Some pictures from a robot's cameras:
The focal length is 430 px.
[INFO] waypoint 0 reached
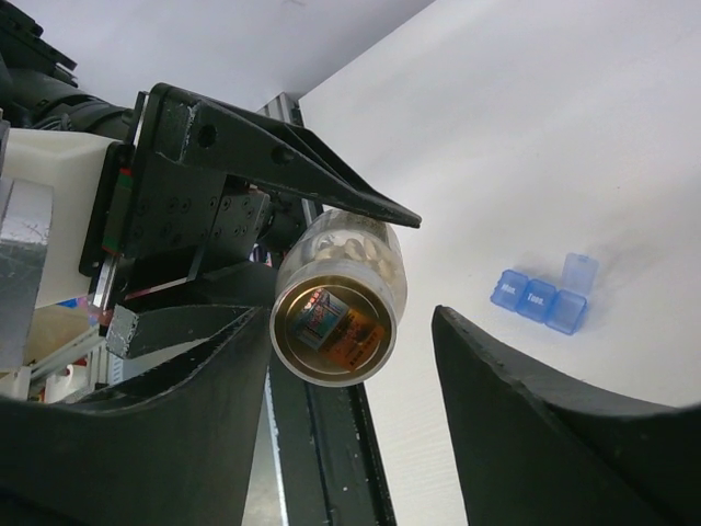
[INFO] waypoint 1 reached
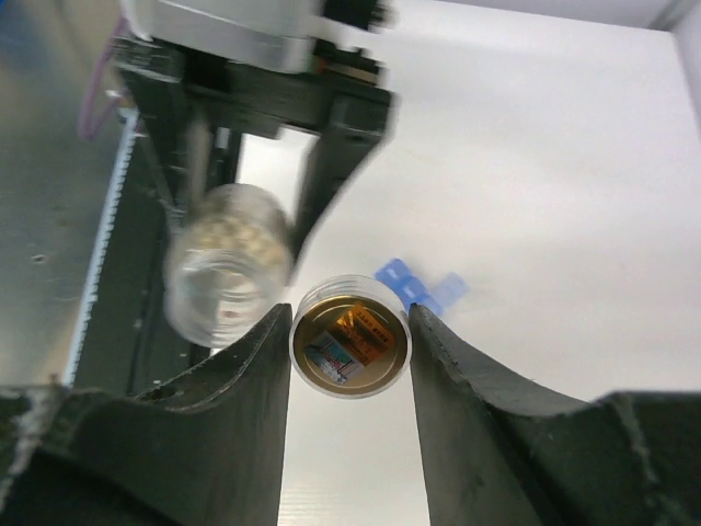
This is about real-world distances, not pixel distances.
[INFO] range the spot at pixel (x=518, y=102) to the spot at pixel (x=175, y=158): 61.1 centimeters.
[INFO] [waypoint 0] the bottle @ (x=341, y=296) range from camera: 13.2 centimeters.
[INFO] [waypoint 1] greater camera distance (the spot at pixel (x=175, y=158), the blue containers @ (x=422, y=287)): The blue containers @ (x=422, y=287).
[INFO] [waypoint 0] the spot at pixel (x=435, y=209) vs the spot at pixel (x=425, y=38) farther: The spot at pixel (x=425, y=38).
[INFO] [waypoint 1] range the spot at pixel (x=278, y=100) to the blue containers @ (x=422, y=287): 36.8 centimeters.
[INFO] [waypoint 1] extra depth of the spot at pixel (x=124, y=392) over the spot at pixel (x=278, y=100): 27.9 centimeters.
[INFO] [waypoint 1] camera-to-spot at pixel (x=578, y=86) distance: 68.5 centimeters.
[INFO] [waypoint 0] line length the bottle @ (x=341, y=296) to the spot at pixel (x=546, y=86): 51.2 centimeters.
